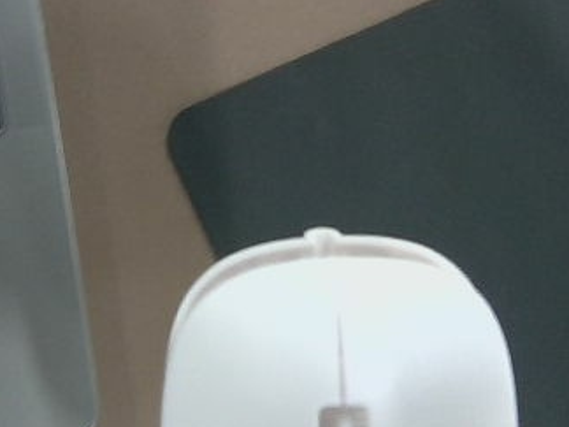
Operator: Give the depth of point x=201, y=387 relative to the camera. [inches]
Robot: 5 in, roughly.
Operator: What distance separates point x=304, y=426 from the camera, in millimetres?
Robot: That's 135 mm.
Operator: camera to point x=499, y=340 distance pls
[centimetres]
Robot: Roughly 14 cm from the viewpoint.
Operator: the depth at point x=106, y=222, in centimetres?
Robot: Close to 25 cm.
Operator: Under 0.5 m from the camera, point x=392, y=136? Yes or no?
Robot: yes
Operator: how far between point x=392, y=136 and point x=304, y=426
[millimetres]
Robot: 149 mm or so.
